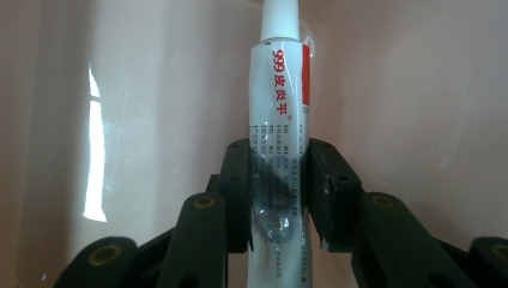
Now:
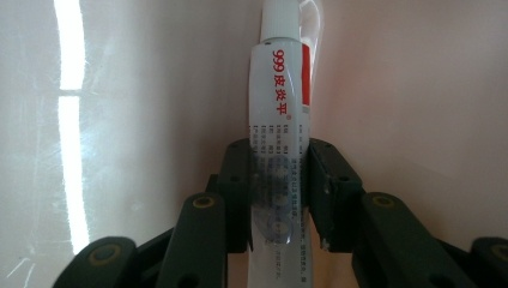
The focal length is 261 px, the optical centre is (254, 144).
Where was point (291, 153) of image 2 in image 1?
moved
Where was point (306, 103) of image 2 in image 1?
moved
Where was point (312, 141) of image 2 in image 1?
on the gripper
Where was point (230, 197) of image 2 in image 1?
on the gripper
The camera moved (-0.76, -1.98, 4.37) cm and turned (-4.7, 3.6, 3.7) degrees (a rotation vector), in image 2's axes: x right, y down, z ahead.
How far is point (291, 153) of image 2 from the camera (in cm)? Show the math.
In image 1: it moved, so can't triangulate
Depth: about 9.2 cm
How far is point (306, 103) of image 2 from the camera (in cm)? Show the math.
In image 1: it moved, so can't triangulate
Depth: about 9.2 cm
